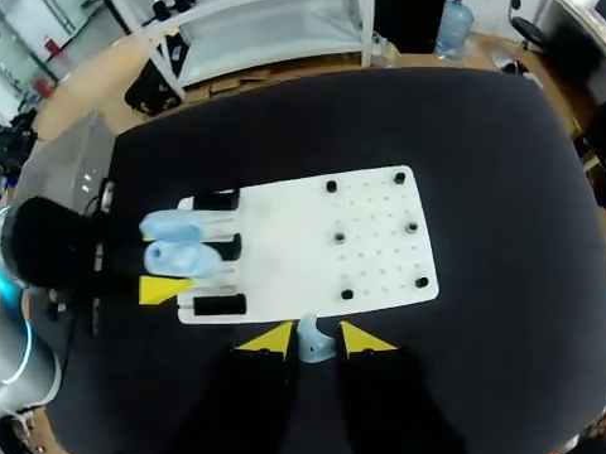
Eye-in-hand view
depth of pixel (369,241)
1: 16.8 centimetres 2: 28.1 centimetres 3: 10.0 centimetres 4: 47.1 centimetres
2
Which of these two is further from the camera: pixel (471,206), pixel (234,163)?
1: pixel (471,206) 2: pixel (234,163)
2
Looking at this photo, what's the depth of pixel (294,312)?
1: 27.1 centimetres 2: 14.6 centimetres
1
So how far away from us is pixel (307,399) in this picture?
1: 45.0 centimetres 2: 13.3 centimetres 3: 82.6 centimetres 4: 24.5 centimetres
4
What's the camera's distance to pixel (237,146)?
1: 34.6 centimetres 2: 96.8 centimetres 3: 161.8 centimetres 4: 57.9 centimetres
1
Estimate how far from the lens pixel (231,194) is.
1: 7.4 centimetres 2: 3.7 centimetres 3: 29.7 centimetres 4: 14.8 centimetres
3
Next, the distance between pixel (294,312) and pixel (307,399).
1: 2.2 centimetres 2: 10.0 centimetres 3: 4.7 centimetres
2
